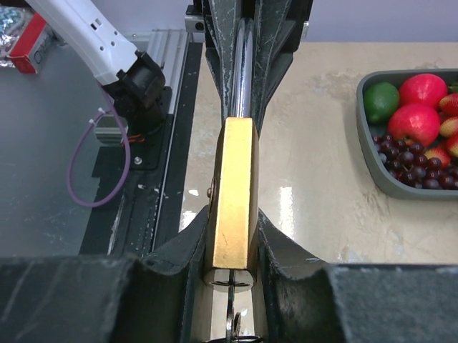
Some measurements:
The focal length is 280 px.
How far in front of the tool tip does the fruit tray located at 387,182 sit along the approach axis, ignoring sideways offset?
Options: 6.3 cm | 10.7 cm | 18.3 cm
18.3 cm

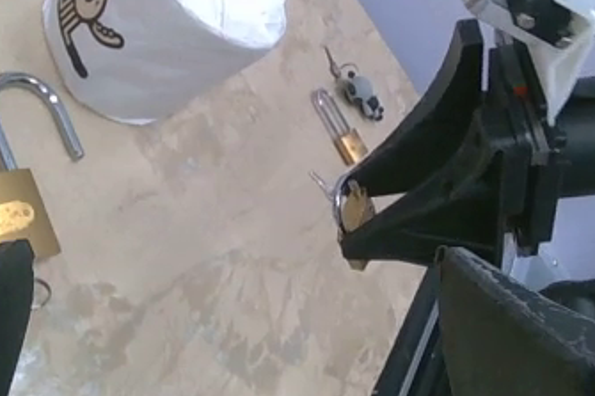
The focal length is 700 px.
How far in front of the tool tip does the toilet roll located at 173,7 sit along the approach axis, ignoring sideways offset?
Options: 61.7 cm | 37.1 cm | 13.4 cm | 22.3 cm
22.3 cm

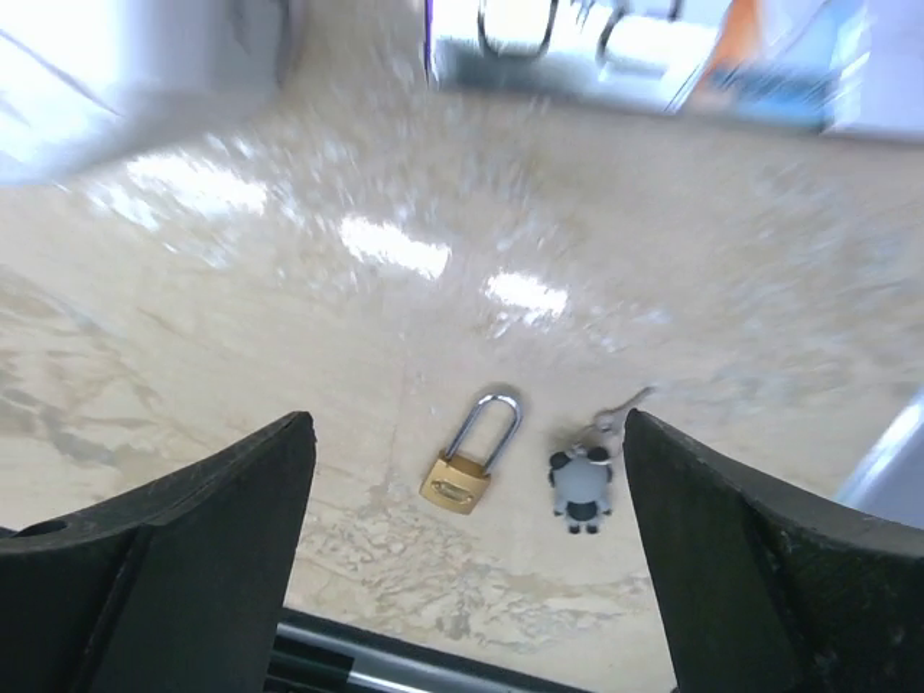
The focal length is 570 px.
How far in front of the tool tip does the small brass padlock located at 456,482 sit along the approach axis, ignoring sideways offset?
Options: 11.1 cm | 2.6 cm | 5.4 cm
5.4 cm

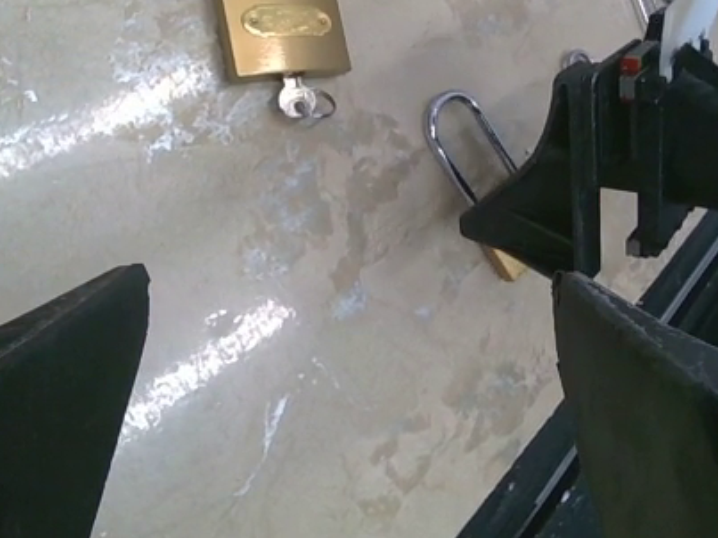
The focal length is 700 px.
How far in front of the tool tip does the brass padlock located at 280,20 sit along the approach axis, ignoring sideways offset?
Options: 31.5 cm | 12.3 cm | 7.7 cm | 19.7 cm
19.7 cm

